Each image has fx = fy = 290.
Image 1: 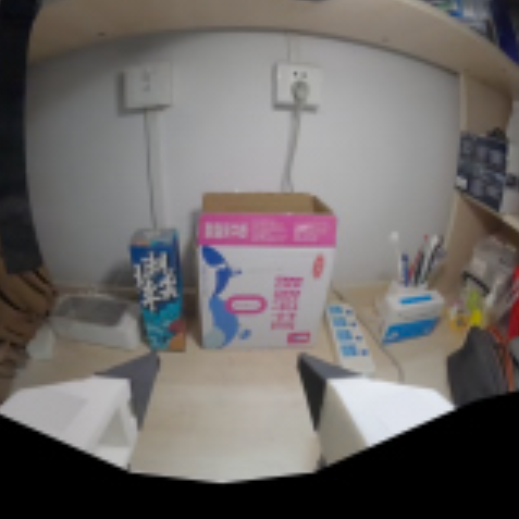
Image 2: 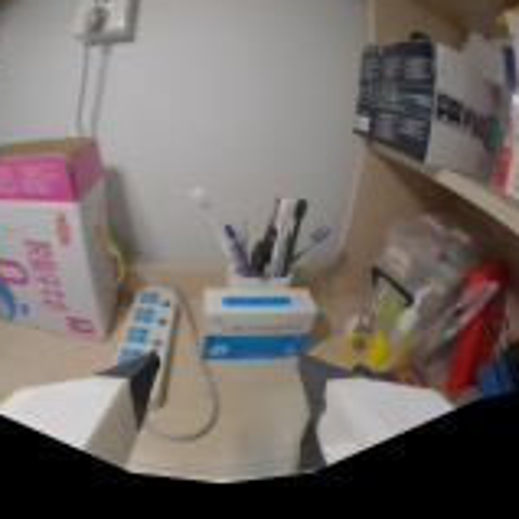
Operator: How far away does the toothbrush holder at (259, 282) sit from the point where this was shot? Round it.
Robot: Looks like 0.39 m.
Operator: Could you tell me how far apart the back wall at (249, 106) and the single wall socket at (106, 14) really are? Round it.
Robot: Somewhere around 0.28 m.
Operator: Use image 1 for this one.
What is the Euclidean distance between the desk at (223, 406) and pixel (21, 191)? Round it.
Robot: Straight line: 0.42 m.
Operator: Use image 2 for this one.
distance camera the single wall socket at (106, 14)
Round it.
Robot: 0.25 m from the camera.
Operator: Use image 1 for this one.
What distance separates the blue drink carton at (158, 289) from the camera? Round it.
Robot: Depth: 0.45 m.
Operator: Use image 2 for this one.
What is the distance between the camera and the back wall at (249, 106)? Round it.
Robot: 0.41 m.
